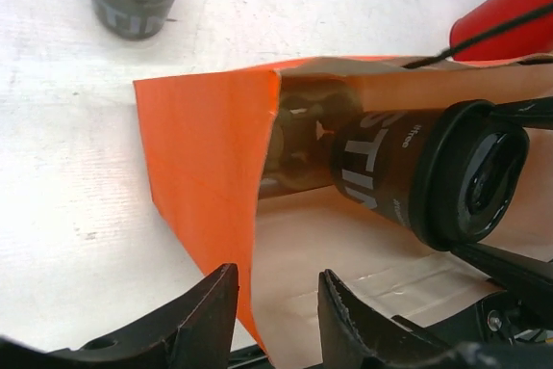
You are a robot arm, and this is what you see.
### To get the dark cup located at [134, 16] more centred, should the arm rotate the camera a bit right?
No

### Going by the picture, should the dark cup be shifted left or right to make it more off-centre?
Left

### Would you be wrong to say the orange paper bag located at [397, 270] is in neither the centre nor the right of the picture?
Yes

